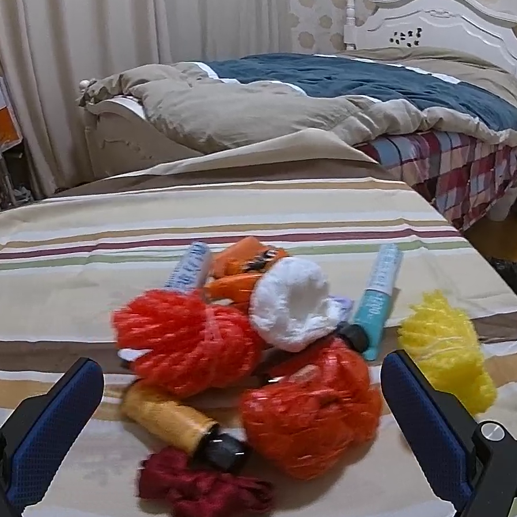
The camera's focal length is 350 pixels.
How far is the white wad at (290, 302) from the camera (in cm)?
18.9
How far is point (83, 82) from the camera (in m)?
1.465
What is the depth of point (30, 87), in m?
1.457
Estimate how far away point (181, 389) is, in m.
0.169
